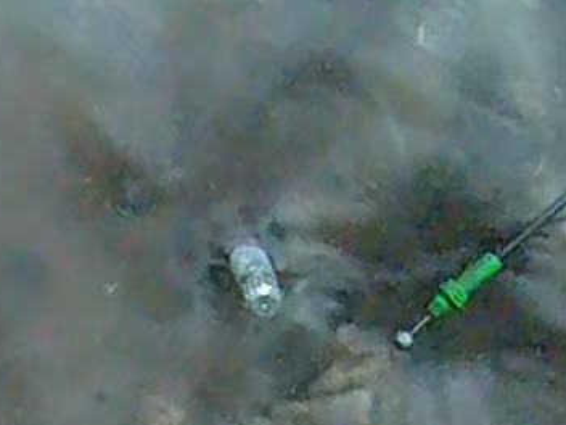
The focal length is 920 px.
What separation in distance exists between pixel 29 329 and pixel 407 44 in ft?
0.505

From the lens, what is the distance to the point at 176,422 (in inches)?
13.36

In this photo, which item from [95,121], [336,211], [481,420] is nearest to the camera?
[95,121]

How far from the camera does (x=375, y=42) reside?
0.290 meters

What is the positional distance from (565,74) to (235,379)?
16.1cm

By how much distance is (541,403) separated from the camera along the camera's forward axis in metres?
0.370

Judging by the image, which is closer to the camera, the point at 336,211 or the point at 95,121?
the point at 95,121

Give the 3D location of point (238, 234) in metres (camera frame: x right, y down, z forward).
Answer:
(-0.014, 0.008, 0.314)

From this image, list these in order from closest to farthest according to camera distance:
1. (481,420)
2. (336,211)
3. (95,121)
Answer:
(95,121), (336,211), (481,420)

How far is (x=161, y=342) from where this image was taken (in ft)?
1.074

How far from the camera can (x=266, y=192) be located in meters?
0.313

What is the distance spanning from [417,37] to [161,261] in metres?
0.111

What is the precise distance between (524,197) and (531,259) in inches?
1.06

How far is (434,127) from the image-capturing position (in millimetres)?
306

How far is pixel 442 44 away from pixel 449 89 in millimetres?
15

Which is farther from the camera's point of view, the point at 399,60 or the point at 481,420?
the point at 481,420

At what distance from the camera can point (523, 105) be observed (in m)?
0.312

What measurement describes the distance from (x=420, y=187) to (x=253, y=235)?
5.9cm

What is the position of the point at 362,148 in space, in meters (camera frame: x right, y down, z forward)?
(0.027, -0.021, 0.307)

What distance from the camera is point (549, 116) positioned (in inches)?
12.44

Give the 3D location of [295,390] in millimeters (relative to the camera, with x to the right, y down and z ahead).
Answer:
(4, 67, 345)

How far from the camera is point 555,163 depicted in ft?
1.045

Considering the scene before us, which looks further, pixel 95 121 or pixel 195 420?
pixel 195 420
